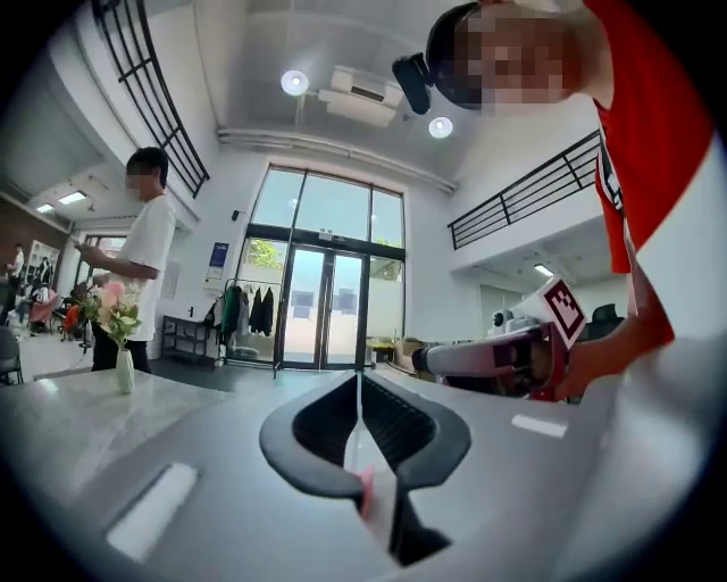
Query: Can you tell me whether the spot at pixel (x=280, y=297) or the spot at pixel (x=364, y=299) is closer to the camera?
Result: the spot at pixel (x=280, y=297)
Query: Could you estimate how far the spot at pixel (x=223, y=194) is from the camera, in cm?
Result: 276 cm
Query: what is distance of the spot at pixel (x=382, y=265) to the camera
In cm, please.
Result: 383 cm
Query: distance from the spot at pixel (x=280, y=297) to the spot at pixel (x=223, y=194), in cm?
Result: 250 cm
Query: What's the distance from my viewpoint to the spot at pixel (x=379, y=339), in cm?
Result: 352 cm
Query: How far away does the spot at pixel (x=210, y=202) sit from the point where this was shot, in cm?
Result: 266 cm
